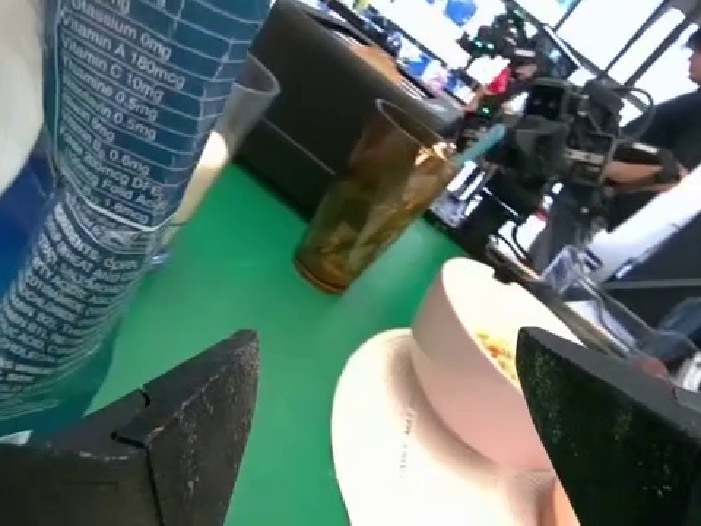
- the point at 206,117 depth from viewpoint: 0.12 m
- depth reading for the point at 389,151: 0.37 m
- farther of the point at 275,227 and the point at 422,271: The point at 422,271
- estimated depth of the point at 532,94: 0.60 m
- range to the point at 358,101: 0.49 m
